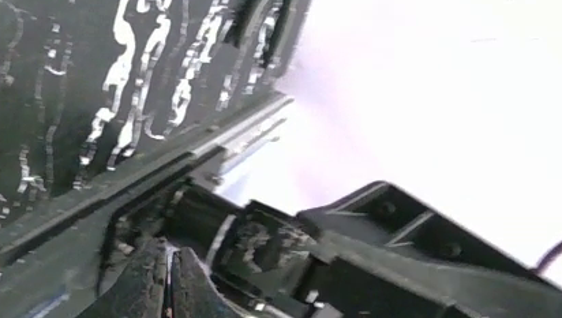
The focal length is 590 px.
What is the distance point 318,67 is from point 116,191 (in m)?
0.378

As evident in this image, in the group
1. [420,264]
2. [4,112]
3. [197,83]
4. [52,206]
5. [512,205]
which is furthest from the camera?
[512,205]

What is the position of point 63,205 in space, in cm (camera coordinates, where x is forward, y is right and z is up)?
(37.1, -14.3, -3.0)

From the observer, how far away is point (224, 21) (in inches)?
19.02

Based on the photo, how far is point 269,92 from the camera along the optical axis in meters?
0.717

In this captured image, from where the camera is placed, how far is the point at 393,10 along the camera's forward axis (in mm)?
696

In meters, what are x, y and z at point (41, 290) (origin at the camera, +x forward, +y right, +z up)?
(0.393, -0.169, -0.093)

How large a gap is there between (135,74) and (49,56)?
3.85 inches

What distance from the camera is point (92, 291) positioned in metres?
0.473

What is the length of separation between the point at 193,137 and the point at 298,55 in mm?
263

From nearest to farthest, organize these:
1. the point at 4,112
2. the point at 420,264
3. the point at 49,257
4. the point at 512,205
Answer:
1. the point at 420,264
2. the point at 4,112
3. the point at 49,257
4. the point at 512,205

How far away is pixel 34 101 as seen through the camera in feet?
0.962

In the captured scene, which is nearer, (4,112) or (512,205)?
(4,112)

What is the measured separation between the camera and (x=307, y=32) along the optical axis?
29.06 inches

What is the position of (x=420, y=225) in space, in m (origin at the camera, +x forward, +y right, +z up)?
(0.251, 0.055, -0.027)

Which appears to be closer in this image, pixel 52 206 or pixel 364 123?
pixel 52 206

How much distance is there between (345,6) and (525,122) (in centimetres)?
23.3

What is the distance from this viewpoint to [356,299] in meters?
0.271

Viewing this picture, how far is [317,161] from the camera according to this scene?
789 mm

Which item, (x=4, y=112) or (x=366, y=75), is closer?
(x=4, y=112)

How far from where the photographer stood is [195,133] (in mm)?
537

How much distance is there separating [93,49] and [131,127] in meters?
0.097

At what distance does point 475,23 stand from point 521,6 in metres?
0.045
